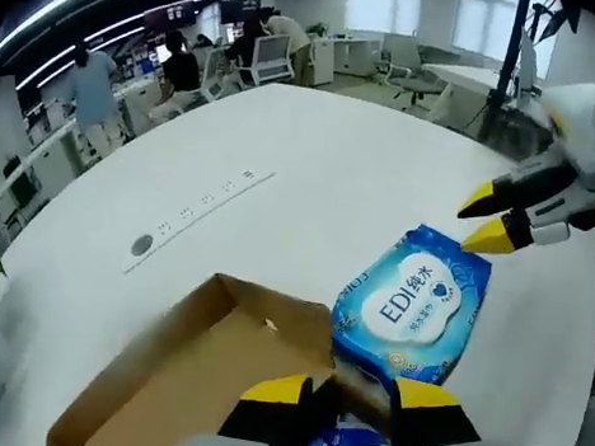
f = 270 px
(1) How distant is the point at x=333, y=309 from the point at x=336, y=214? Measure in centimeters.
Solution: 16.9 cm
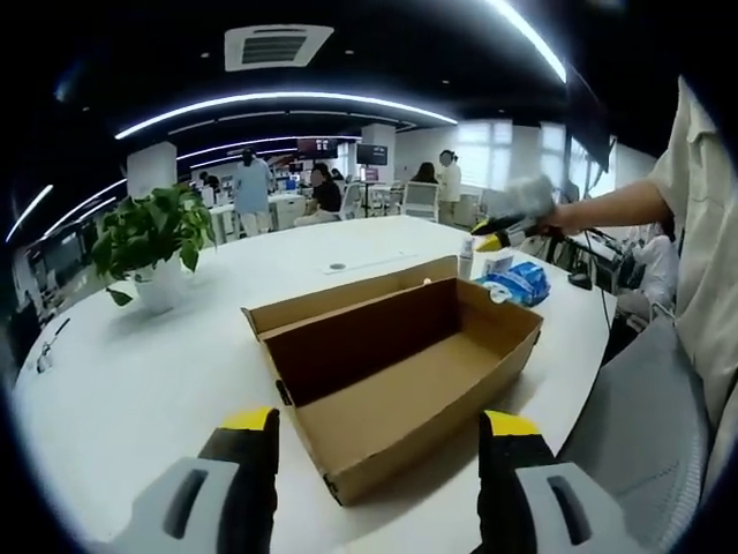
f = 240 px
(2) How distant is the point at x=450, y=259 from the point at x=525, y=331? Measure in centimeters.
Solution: 16.9 cm
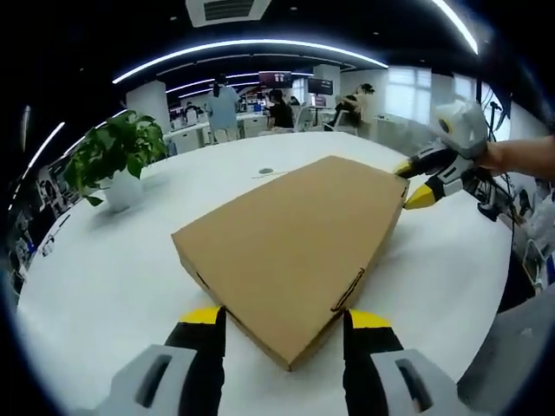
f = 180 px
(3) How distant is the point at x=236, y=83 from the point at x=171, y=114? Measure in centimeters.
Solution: 232.7 cm
